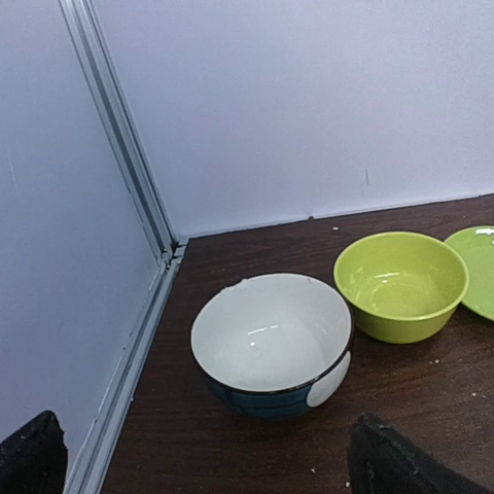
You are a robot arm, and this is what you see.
what sideways move puts the gripper in line with the green plate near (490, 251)?
Right 0.303 m.
what sideways move puts the gripper in line with the green bowl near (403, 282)?
Right 0.181 m.
i need the depth for the green bowl
About 0.282 m.
how far do the fingers have to go forward to get to the green plate
About 0.200 m.
